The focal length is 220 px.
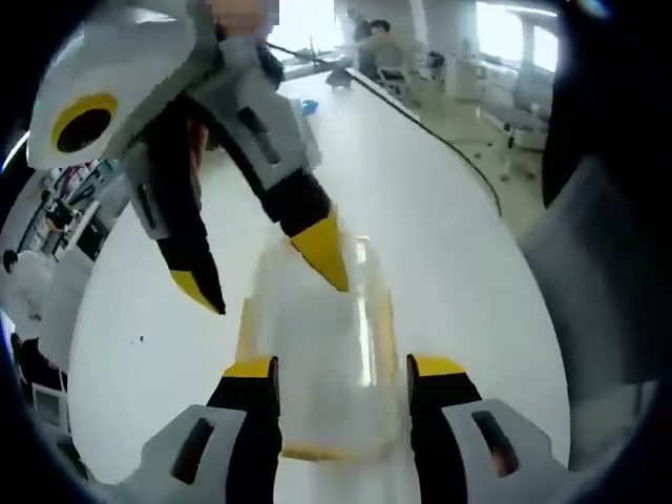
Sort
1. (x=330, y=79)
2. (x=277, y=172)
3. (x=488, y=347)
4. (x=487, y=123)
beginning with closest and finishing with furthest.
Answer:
1. (x=277, y=172)
2. (x=488, y=347)
3. (x=330, y=79)
4. (x=487, y=123)

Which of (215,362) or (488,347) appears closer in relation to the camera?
(488,347)

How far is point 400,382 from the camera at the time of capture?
17.6 cm

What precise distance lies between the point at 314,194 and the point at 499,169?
6.532ft

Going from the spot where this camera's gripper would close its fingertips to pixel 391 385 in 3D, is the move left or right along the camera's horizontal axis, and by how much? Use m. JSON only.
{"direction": "right", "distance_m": 0.048}

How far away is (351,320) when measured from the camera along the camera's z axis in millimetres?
221

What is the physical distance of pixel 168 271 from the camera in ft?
1.015

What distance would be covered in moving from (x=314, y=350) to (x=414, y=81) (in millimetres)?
4468

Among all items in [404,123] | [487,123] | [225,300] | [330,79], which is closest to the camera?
[225,300]

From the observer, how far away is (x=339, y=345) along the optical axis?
0.678ft

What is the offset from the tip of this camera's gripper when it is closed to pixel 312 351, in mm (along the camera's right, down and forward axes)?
(-27, 48, 83)

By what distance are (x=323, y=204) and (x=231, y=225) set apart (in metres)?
0.310

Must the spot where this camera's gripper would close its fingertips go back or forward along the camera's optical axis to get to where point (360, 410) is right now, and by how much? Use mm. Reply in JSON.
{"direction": "forward", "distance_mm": 42}

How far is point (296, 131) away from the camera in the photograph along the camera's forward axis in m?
0.074

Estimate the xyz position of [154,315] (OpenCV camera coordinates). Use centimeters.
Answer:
(-30.8, 10.3, 25.9)

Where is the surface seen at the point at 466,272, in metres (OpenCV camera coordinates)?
(0.142, 0.022, 0.226)

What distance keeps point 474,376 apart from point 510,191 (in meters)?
1.734

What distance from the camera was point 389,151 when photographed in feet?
1.284

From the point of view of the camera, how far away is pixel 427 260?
0.245 m

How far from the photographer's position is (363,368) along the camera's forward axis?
190mm

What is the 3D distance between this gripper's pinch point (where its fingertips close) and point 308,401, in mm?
109

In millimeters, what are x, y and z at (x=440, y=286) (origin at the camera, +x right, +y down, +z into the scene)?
(107, 36, 224)

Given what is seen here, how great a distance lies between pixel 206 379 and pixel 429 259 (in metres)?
0.302

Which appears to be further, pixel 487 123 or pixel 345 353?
pixel 487 123

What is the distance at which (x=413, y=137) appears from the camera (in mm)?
417

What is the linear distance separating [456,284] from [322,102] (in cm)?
77.0

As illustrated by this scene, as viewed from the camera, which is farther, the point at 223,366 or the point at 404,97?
the point at 404,97
